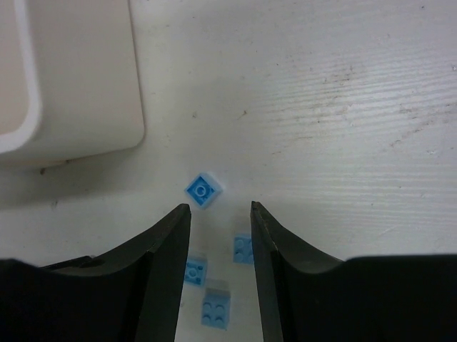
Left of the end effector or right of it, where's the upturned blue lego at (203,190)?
Left

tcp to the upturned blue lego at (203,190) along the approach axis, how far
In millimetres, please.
Around 22 mm

